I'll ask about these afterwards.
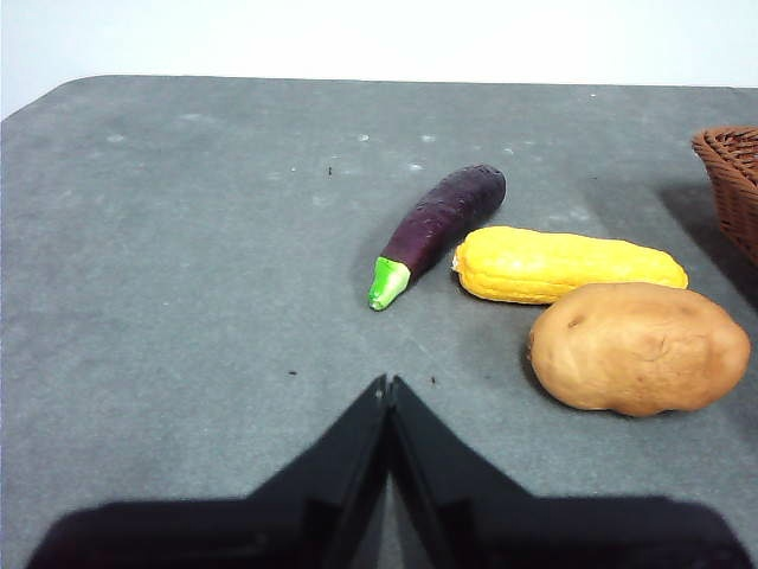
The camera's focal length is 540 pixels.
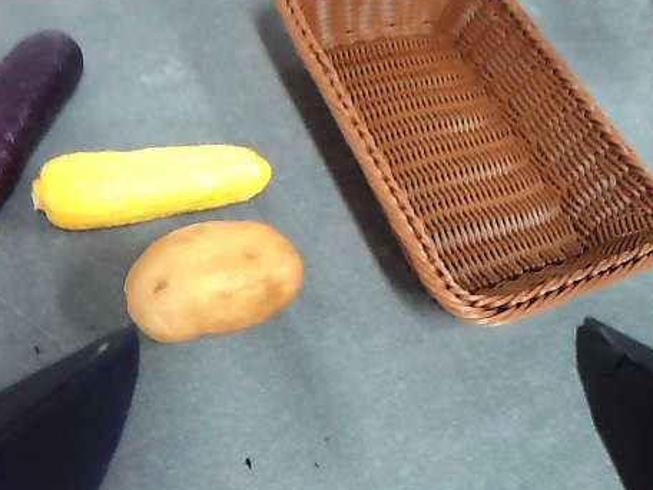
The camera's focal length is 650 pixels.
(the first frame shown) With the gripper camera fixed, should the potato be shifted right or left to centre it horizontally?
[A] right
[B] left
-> B
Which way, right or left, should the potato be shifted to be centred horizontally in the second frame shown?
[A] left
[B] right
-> B
